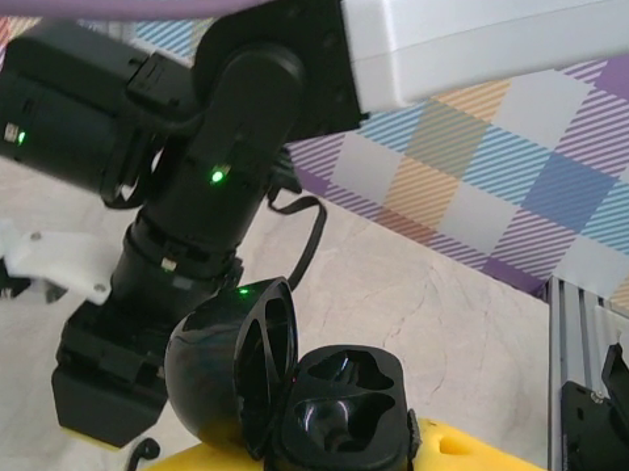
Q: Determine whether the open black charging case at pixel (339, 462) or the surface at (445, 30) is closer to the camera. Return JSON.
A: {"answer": "open black charging case at pixel (339, 462)"}
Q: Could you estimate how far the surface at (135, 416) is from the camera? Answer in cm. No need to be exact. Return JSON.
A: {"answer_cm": 27}
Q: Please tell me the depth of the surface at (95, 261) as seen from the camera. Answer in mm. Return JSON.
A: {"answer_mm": 291}
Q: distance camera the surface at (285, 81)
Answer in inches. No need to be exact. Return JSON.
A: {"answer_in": 8}
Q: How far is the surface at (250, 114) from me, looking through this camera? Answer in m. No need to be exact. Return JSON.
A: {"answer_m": 0.21}
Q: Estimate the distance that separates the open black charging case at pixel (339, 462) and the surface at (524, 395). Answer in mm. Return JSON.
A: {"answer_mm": 518}
